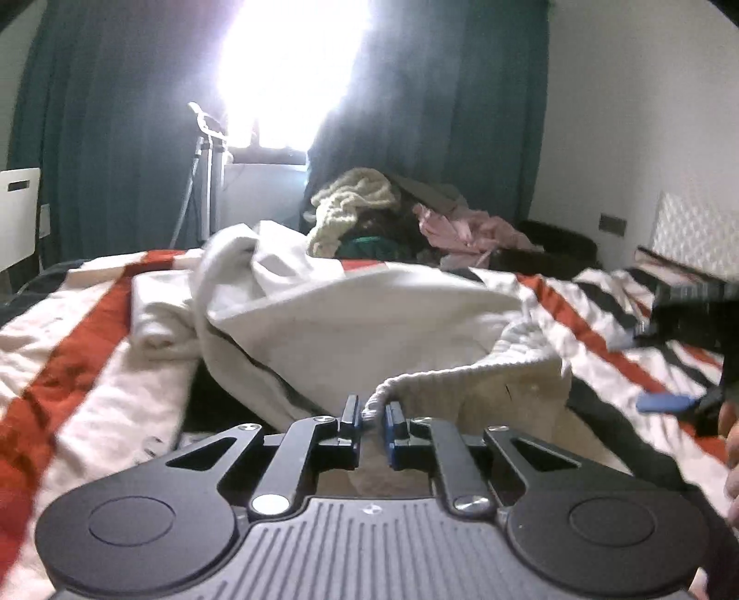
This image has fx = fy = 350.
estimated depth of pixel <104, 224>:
4.3 feet
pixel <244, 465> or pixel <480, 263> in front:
pixel <244, 465>
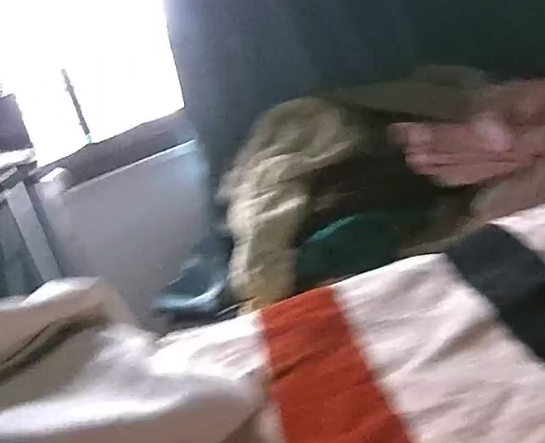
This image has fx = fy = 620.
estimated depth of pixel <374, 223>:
4.3 feet
